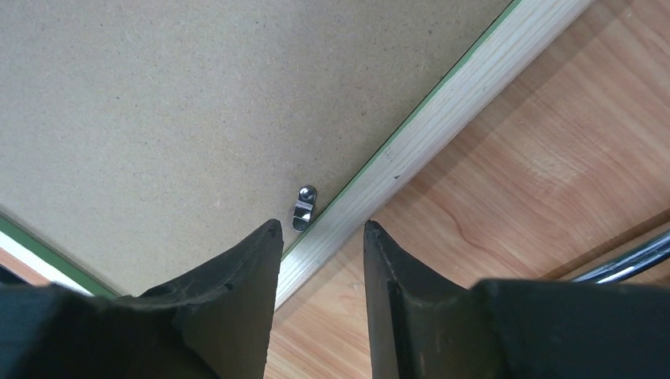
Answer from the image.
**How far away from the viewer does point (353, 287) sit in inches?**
7.3 inches.

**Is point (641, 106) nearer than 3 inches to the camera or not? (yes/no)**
No.

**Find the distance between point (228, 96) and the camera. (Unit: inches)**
5.9 inches.

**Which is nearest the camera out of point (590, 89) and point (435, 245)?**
Point (590, 89).

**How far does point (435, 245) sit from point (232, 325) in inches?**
4.5 inches.

